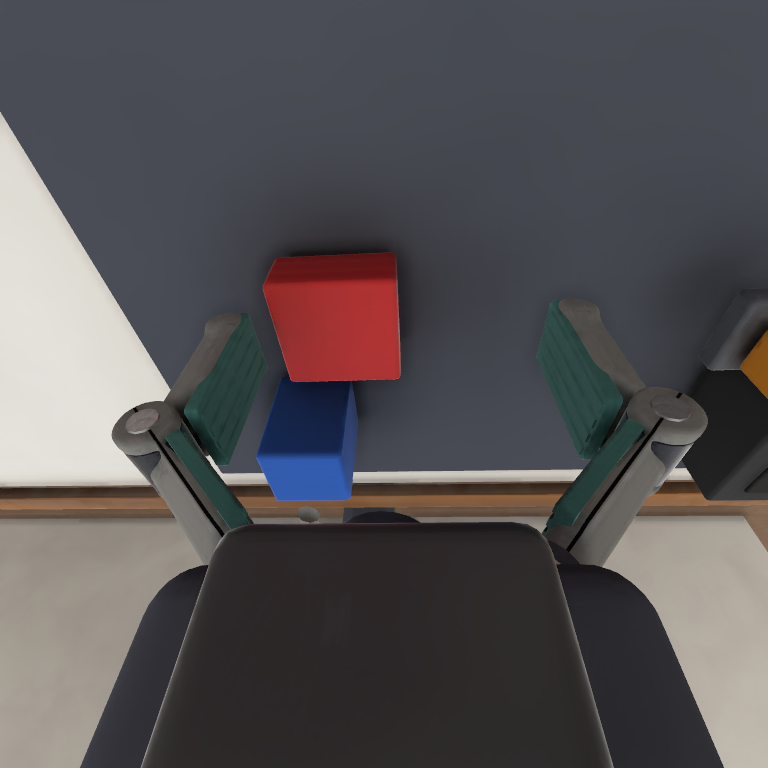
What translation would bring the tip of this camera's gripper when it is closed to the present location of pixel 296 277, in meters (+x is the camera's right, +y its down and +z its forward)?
(-0.035, -0.020, 0.000)

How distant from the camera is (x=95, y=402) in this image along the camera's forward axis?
0.279m

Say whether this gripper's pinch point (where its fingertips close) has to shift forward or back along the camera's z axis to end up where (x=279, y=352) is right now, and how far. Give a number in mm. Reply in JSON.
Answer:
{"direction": "forward", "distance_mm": 53}

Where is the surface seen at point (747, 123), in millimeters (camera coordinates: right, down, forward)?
(111, -79, 120)

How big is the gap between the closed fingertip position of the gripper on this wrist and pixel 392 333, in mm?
10

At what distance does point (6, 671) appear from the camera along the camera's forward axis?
1504 mm

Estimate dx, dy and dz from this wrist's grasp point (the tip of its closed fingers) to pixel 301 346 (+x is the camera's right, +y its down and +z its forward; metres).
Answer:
(-0.036, 0.002, 0.015)

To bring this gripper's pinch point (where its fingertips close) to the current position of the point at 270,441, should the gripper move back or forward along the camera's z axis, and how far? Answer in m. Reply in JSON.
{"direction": "forward", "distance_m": 0.033}

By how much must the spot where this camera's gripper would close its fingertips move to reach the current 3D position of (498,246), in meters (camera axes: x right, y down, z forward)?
(0.039, -0.035, 0.014)

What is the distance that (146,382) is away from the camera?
264 millimetres

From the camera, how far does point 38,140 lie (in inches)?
5.06

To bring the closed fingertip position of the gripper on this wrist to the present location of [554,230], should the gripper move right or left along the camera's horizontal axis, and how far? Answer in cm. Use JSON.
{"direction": "right", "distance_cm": 5.8}

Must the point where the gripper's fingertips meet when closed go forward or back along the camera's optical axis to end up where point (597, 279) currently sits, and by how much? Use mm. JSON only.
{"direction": "forward", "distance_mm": 22}

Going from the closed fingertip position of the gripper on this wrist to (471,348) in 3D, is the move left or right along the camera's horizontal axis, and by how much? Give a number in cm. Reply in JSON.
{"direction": "right", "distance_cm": 3.6}

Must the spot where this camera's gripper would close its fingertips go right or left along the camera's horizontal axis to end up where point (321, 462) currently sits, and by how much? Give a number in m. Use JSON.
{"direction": "left", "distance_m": 0.031}

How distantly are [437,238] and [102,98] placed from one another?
11.4cm

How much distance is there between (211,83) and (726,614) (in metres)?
2.150

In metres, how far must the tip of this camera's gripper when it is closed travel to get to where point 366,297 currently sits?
0.017

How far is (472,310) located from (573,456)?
0.128 meters

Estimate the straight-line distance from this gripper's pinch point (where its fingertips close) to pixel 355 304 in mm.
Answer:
18
